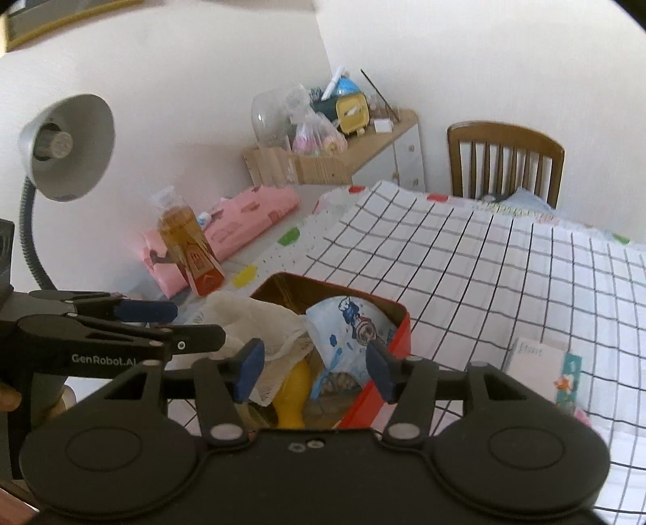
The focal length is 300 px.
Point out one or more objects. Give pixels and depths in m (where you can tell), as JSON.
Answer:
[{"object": "blue-and-white printed pouch", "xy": [351, 326], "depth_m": 0.278}, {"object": "small packet", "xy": [541, 363], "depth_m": 0.227}, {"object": "gauze cloth", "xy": [258, 315], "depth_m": 0.272}, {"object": "grey desk lamp", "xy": [69, 145]}]

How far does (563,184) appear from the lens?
0.825 metres

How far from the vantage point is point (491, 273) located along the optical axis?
1.201ft

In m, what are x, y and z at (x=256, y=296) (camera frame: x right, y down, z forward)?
(-0.076, 0.026, 0.361)

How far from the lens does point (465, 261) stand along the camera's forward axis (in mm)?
397

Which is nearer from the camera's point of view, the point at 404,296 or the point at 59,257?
the point at 404,296

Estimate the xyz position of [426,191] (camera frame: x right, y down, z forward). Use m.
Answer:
(0.477, -0.372, 1.228)

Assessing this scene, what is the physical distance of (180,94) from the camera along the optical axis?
628 millimetres

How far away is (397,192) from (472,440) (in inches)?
22.06

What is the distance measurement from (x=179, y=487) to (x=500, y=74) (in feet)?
3.982

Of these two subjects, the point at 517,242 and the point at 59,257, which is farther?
the point at 59,257

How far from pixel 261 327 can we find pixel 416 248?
0.935ft

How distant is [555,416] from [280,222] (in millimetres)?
600

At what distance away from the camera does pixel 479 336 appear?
302mm

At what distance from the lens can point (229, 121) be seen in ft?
2.556

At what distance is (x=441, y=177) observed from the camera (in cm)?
115.2

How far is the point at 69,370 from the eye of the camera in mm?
100

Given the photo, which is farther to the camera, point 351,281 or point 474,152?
point 474,152
